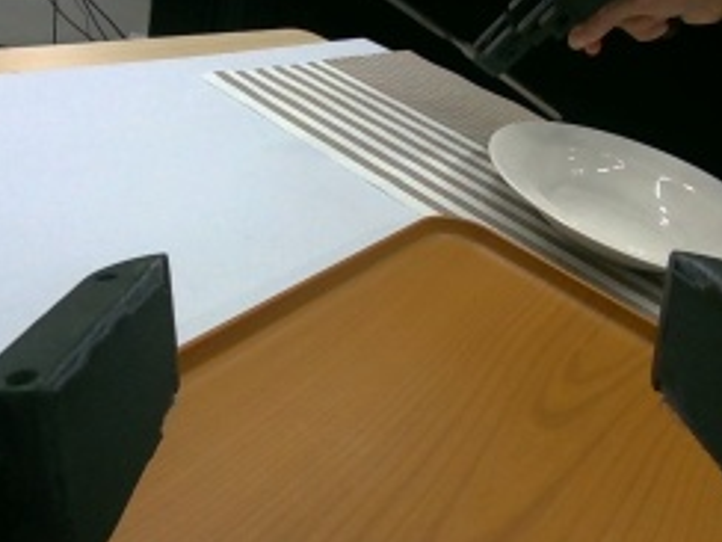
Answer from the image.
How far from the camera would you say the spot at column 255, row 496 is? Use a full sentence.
The scene depth at the spot at column 255, row 496 is 22.6 centimeters.
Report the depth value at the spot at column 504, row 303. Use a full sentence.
The distance from the camera to the spot at column 504, row 303 is 35.8 centimeters.
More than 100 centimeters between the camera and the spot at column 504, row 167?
nope
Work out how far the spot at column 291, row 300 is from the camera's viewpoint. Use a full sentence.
The spot at column 291, row 300 appears at a camera distance of 30.7 centimeters.
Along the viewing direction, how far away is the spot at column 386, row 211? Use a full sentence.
From where the picture was taken, the spot at column 386, row 211 is about 41.9 centimeters away.
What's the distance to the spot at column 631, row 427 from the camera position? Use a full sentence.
The camera sees the spot at column 631, row 427 at a depth of 29.9 centimeters.
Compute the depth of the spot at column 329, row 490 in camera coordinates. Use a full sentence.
Relative to the camera, the spot at column 329, row 490 sits at a depth of 23.5 centimeters.
